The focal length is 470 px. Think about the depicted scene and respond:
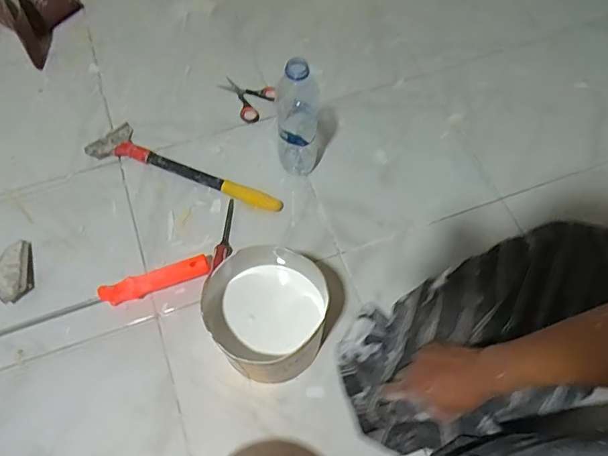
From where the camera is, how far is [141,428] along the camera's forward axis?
65.5 cm

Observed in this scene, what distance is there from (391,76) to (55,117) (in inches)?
27.24

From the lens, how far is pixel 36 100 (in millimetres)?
927

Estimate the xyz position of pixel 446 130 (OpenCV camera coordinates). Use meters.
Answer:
(0.268, -0.184, 0.887)

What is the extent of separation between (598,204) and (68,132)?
3.209 ft

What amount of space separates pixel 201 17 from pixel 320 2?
259mm

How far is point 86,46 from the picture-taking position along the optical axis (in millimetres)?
988

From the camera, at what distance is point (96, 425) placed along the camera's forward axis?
2.140 ft

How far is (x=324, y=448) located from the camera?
64.4 centimetres

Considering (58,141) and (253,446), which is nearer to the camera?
(253,446)

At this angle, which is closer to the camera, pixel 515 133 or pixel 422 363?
pixel 422 363

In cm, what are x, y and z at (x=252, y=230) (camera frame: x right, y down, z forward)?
(-8.4, 0.4, 76.8)

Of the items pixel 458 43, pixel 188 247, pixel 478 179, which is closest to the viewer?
pixel 188 247

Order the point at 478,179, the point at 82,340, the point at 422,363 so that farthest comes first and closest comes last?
1. the point at 478,179
2. the point at 82,340
3. the point at 422,363

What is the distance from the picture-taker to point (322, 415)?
65.7 centimetres

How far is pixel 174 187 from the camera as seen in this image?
819 millimetres

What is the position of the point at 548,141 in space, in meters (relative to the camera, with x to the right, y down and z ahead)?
(0.462, -0.165, 0.892)

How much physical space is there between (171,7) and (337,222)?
2.023 ft

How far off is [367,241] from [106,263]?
1.419 ft

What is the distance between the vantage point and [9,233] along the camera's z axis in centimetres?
78.8

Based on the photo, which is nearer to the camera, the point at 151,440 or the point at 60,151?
the point at 151,440

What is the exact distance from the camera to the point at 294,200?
0.816m

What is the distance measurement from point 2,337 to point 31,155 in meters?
0.340
